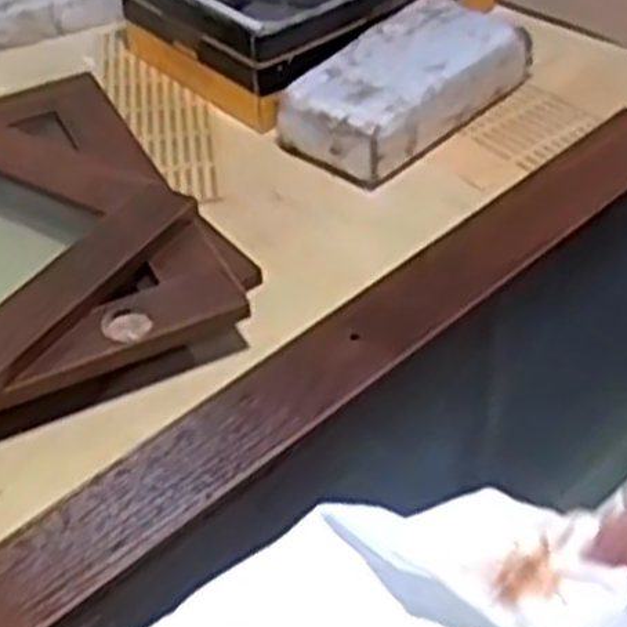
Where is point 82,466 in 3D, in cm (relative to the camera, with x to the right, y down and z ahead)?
(-14.9, 9.8, 71.1)

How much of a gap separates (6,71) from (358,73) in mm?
379

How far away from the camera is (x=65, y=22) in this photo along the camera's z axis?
110.9 centimetres

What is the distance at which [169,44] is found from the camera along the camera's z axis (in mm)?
1022

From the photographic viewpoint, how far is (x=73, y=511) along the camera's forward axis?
430 mm

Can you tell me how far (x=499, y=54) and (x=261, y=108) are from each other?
21.1cm

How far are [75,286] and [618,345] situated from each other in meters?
0.37

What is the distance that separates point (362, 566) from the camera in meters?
0.41

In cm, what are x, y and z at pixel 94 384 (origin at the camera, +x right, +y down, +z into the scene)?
(-14.4, 4.7, 72.3)

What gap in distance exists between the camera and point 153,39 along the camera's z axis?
3.413 feet

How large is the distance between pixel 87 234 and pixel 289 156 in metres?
0.21

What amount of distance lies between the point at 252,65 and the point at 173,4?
11.1 cm

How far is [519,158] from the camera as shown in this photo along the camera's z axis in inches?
36.44

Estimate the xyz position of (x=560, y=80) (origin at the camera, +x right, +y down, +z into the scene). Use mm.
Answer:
(226, -214, 1020)

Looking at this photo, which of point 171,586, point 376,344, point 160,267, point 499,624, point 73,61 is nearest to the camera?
point 499,624

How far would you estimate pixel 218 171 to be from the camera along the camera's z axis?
92.4cm

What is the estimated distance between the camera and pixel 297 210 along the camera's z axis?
884mm

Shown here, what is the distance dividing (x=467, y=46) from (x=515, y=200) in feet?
1.36

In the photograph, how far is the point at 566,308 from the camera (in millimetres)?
584

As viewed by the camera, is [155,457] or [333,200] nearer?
[155,457]

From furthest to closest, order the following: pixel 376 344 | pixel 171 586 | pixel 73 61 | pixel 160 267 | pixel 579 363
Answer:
pixel 73 61
pixel 160 267
pixel 579 363
pixel 376 344
pixel 171 586

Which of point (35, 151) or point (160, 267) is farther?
point (35, 151)

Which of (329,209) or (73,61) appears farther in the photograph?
(73,61)
